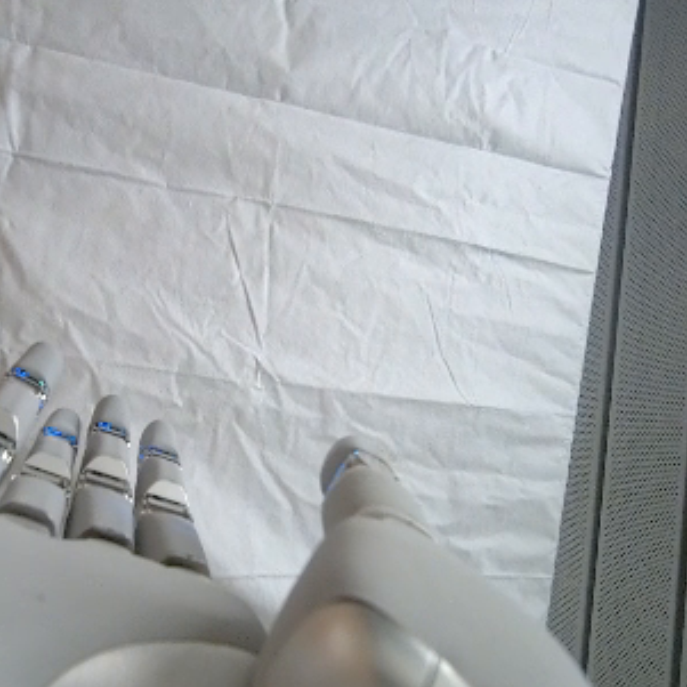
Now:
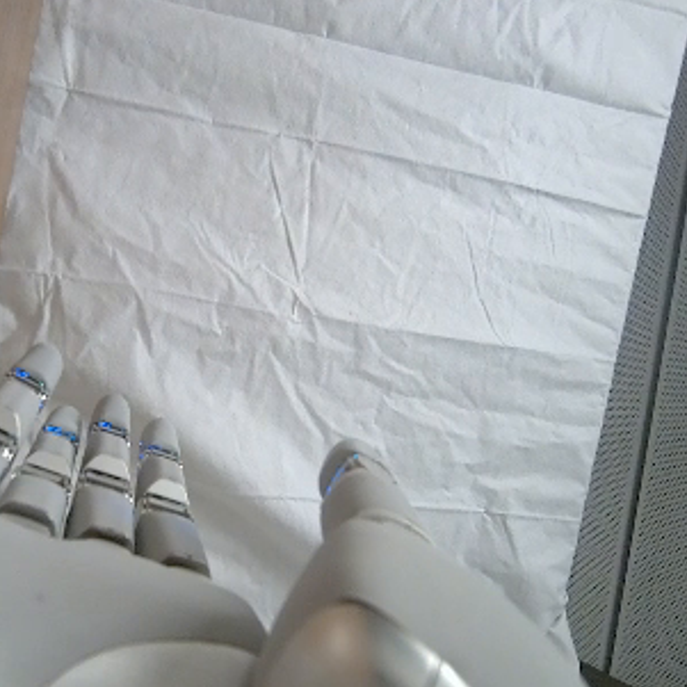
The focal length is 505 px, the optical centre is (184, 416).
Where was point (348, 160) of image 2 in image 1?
[306, 223]
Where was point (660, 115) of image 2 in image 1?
[602, 176]
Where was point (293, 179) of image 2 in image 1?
[251, 243]
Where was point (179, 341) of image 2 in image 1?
[137, 414]
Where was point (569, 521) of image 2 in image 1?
[541, 578]
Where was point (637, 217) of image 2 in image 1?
[587, 273]
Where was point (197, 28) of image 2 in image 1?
[148, 92]
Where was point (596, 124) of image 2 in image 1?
[544, 185]
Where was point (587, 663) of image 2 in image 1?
out of view
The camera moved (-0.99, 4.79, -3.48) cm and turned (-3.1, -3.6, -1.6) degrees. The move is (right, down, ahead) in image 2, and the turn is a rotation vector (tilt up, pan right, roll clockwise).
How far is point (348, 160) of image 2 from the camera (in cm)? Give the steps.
In image 1: (306, 223)
Lens distortion: small, but non-square pixels can throw off triangulation
Depth ≈ 61.9 cm
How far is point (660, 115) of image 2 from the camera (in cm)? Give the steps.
In image 1: (602, 176)
Lens distortion: small, but non-square pixels can throw off triangulation
Depth ≈ 68.3 cm
